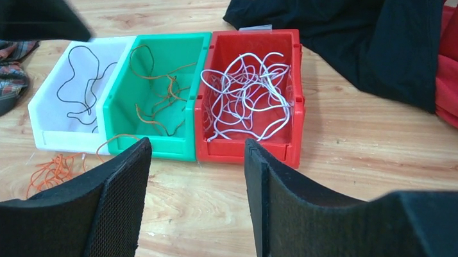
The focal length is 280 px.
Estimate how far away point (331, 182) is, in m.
0.317
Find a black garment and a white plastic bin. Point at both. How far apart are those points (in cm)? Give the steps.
Black garment: at (362, 3), depth ~ 40.8 cm
White plastic bin: at (61, 133), depth ~ 38.1 cm
Offset across the image ~ 47.5 cm
Depth offset = 40.8 - 38.1 = 2.7 cm
Distance = sqrt(offset across the image**2 + depth offset**2) = sqrt(47.5**2 + 2.7**2) = 47.6 cm
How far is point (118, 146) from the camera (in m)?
0.358
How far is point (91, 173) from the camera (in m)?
0.091
